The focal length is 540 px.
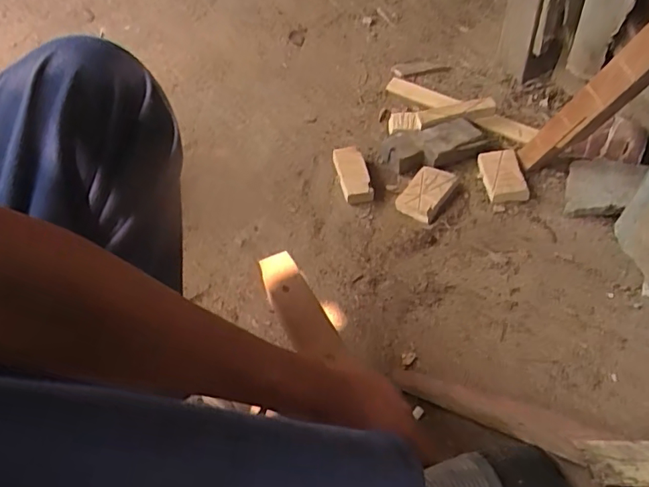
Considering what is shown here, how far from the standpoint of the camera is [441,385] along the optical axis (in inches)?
24.05

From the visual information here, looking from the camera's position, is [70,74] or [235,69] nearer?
[70,74]

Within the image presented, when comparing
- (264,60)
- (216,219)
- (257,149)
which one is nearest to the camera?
(216,219)

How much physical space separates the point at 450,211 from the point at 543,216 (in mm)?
132

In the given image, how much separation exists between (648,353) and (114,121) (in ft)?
2.04

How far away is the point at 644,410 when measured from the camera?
23.03 inches

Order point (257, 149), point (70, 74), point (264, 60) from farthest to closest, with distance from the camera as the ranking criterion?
point (264, 60) → point (257, 149) → point (70, 74)

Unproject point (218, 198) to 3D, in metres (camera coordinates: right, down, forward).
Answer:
(-0.170, -0.072, 0.862)

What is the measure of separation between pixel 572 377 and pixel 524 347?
60 mm

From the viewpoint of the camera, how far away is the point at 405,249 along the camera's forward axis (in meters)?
0.75

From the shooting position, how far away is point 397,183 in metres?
0.85

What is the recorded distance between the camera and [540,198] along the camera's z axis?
79.8 cm

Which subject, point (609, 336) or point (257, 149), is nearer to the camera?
point (609, 336)

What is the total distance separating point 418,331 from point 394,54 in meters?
0.63

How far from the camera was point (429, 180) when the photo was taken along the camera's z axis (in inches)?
32.12

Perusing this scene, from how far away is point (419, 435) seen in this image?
0.56 metres

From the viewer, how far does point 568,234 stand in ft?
2.45

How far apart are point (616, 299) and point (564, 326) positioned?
0.267ft

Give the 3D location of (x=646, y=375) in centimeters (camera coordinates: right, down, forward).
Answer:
(36.7, 15.1, 61.0)

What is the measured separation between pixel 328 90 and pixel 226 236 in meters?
0.38

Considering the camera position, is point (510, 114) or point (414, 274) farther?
point (510, 114)

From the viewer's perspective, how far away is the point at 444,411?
0.59m

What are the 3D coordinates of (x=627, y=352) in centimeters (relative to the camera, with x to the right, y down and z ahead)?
(35.6, 12.8, 63.0)
